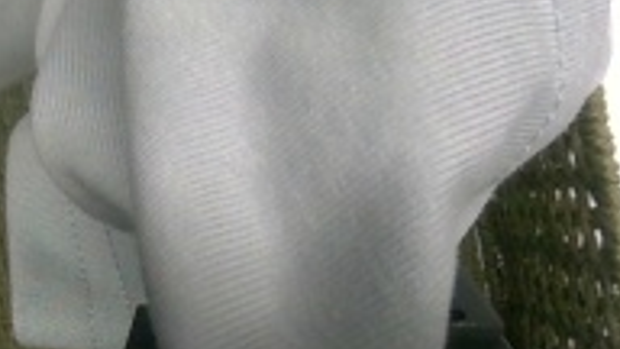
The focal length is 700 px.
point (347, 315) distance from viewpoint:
0.071m
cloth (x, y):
(308, 169)
